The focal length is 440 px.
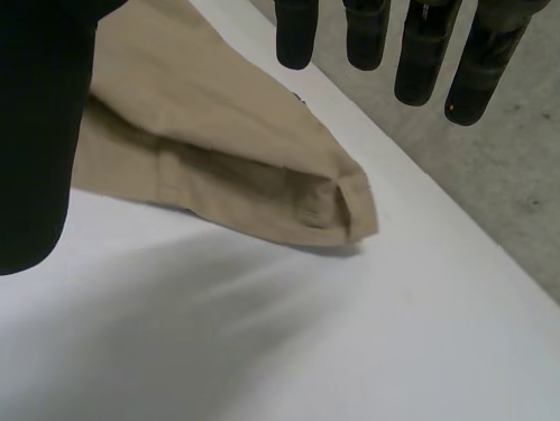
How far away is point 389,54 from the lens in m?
0.706

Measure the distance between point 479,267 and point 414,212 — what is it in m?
0.103

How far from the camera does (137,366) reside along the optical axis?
216 millimetres

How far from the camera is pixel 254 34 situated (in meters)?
0.729

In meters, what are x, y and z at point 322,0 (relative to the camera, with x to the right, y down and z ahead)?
(0.073, -0.358, 0.762)

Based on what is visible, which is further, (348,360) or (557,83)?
(557,83)

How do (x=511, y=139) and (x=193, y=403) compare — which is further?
(x=511, y=139)

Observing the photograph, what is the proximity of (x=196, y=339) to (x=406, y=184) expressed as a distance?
447mm

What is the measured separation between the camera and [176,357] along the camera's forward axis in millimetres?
230

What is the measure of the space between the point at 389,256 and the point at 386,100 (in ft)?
1.227

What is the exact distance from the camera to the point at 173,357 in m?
0.229

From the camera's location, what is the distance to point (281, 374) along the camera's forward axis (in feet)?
0.824

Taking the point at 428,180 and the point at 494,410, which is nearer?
the point at 494,410

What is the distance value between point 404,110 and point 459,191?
15.4 centimetres

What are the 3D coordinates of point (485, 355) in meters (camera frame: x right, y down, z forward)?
(0.179, 0.126, 0.380)

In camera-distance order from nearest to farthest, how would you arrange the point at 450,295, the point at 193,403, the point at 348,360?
1. the point at 193,403
2. the point at 348,360
3. the point at 450,295

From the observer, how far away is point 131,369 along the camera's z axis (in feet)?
0.701

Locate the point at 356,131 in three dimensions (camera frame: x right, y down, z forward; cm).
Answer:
(11.3, -11.6, 66.1)

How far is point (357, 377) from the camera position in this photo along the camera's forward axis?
281 mm

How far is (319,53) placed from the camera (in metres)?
0.779

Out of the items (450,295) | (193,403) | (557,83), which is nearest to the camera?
(193,403)

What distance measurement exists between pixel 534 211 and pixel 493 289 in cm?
17.7

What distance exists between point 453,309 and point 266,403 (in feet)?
0.806
